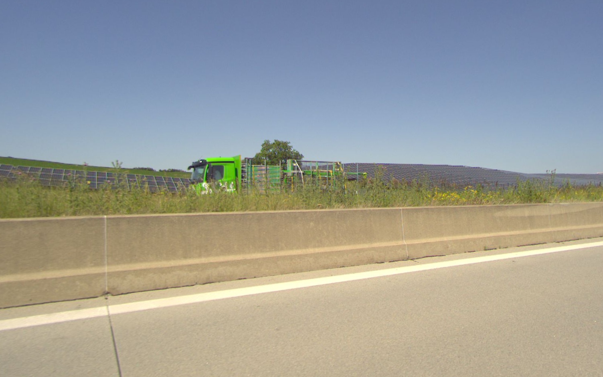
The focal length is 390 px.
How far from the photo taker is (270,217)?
6164 mm

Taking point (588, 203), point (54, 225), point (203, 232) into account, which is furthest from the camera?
point (588, 203)

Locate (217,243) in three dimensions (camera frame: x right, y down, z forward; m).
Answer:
(-1.20, 0.75, 5.73)

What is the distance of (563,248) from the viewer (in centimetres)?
831

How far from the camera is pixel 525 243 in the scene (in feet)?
29.0

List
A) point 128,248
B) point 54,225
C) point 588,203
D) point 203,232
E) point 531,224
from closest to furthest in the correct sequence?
point 54,225 < point 128,248 < point 203,232 < point 531,224 < point 588,203

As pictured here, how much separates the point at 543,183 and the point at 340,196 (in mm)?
8480

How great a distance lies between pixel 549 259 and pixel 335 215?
13.2 ft

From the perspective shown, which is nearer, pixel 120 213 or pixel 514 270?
pixel 120 213

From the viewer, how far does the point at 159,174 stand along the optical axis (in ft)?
165

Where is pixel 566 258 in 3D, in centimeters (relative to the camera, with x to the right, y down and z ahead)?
(493, 126, 727)

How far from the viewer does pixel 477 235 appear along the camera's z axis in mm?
8436

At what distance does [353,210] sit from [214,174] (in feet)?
9.27

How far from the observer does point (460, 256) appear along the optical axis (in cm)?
729

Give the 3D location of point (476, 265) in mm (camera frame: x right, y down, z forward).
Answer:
(2930, 1229, 6567)

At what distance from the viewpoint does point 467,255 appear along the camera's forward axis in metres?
7.38

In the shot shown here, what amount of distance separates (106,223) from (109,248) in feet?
0.99

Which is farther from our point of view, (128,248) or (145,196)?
(145,196)

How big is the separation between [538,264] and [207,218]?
568 centimetres

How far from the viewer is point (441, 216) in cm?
800

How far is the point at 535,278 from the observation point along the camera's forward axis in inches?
229

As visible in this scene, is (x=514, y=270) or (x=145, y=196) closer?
(x=514, y=270)

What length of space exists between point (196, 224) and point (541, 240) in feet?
26.9
